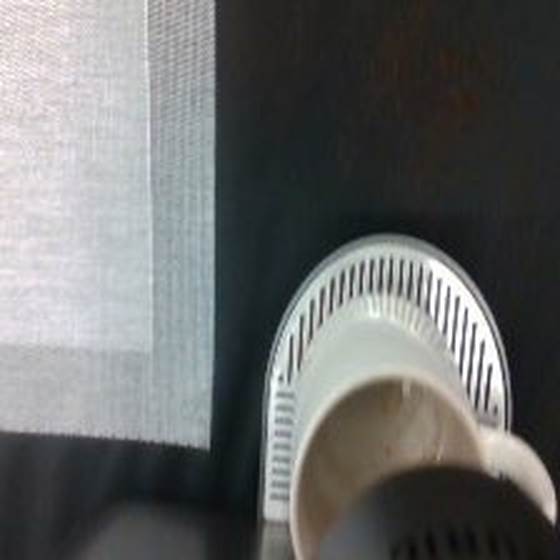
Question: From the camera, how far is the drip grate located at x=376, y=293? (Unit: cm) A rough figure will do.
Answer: Roughly 36 cm from the viewpoint.

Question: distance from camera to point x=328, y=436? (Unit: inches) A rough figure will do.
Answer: Roughly 15 in from the viewpoint.

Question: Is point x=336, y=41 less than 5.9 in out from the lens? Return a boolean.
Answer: False

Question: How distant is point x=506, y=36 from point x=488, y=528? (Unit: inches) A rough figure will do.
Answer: It's about 10 in.

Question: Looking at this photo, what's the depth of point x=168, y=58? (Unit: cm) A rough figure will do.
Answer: 38 cm, roughly.

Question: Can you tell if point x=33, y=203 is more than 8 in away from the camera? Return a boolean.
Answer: True

